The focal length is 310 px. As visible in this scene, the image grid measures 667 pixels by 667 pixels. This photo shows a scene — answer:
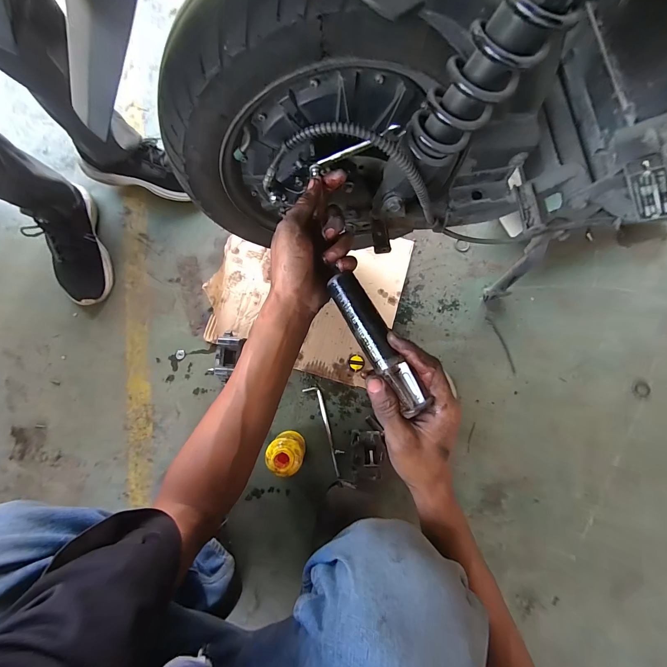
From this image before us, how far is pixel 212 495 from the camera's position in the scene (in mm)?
312

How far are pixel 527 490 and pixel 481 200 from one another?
0.569 meters

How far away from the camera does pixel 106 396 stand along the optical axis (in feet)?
2.013

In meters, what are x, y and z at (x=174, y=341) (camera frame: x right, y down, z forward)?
(-0.342, 0.018, 0.648)

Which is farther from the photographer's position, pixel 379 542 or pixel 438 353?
pixel 438 353

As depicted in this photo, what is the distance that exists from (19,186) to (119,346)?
0.317 m

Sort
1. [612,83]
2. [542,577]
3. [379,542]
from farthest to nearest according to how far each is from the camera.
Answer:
[542,577]
[612,83]
[379,542]

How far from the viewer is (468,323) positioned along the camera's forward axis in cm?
69.7

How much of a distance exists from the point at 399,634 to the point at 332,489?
402 mm

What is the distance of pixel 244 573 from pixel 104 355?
20.46 inches

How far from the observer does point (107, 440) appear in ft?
1.971

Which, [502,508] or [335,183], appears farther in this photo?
[502,508]

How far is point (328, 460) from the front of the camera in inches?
24.13

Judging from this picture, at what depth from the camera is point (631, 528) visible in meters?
0.609

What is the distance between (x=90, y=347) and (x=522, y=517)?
0.957 meters

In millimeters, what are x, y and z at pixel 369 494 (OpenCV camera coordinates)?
(65, 298, 563)

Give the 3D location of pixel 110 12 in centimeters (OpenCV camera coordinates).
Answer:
(-15.5, -22.2, 21.3)

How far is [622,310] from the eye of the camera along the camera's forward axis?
71.5cm

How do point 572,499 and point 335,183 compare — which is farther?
point 572,499

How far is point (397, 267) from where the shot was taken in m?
0.706

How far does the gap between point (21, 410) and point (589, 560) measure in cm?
116.0

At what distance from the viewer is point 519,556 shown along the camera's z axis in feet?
1.977

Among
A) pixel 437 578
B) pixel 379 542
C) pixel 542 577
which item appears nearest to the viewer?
pixel 437 578
